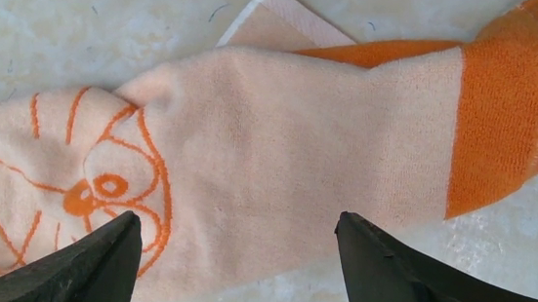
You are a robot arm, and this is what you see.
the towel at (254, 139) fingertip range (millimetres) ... 135
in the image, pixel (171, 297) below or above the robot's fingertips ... below
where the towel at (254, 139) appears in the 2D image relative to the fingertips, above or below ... above
